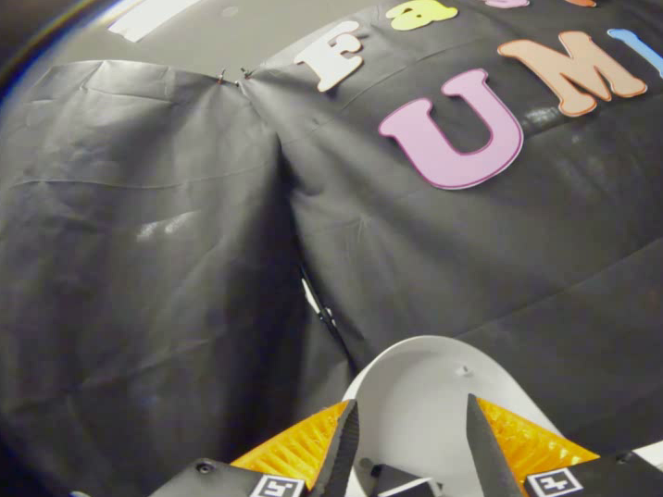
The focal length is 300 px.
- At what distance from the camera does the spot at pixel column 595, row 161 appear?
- 42.7 centimetres
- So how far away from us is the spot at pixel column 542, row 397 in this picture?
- 45.3 centimetres
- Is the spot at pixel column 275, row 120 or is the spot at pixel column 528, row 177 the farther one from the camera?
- the spot at pixel column 275, row 120
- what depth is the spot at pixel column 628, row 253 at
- 38.7 centimetres
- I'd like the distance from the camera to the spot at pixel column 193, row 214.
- 60.1 centimetres
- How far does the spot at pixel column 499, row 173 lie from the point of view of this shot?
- 54.8 centimetres
